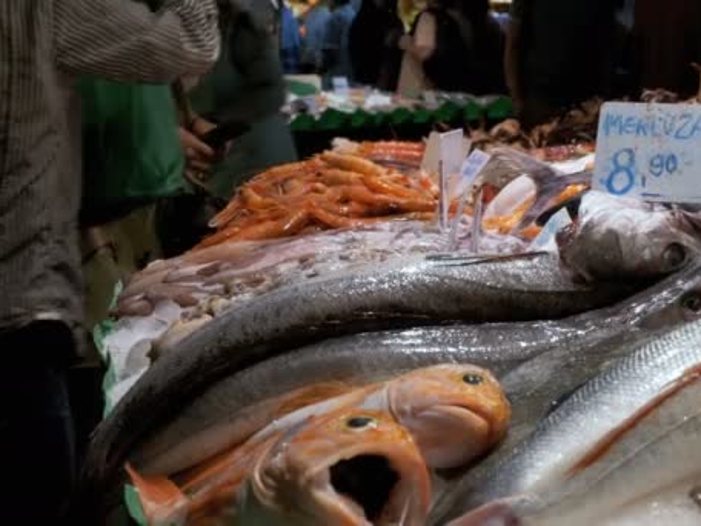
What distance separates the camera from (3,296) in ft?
9.18

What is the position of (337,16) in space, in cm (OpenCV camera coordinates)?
(-15, -277, 1128)

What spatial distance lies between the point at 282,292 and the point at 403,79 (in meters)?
6.92

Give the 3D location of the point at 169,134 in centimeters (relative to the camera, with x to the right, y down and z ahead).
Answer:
(-66, -47, 367)

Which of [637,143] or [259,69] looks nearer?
[637,143]

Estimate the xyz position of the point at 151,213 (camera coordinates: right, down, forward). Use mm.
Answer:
(-805, -202, 4092)

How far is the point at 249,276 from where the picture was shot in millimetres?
2525

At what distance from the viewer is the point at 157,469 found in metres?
1.57

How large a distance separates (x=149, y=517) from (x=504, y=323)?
585 mm

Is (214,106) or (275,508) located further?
(214,106)

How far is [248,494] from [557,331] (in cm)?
56

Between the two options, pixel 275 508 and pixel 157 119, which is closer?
pixel 275 508

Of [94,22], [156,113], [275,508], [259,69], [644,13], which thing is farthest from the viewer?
[644,13]

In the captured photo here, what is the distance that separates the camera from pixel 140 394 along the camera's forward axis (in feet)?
5.35

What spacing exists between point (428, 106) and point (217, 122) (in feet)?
7.07

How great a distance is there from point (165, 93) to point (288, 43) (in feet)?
24.2

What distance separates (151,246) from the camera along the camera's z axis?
13.6 feet

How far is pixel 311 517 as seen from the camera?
1.01m

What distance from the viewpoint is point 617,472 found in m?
1.02

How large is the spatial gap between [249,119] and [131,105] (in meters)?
1.59

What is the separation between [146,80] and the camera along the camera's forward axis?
10.1 ft

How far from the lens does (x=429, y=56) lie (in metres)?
8.07

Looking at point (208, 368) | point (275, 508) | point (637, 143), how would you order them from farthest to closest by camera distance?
point (637, 143) → point (208, 368) → point (275, 508)
